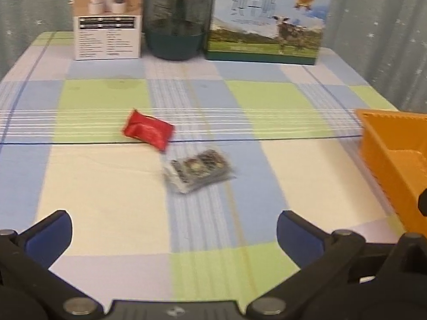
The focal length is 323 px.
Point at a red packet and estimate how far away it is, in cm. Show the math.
Position in the image: (147, 129)
Opposite edges: (127, 120), (171, 140)
Size in the image = √((171 − 127)² + (140 − 120)²) = 48 px
True size ≈ 6.5 cm
Depth = focal length × true size ÷ size in the image = 323 × 6.5 ÷ 48 = 43.7 cm
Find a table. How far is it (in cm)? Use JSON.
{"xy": [106, 199], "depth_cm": 35.8}
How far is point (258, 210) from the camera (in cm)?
36.2
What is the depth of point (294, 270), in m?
0.30
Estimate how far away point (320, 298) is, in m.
0.06
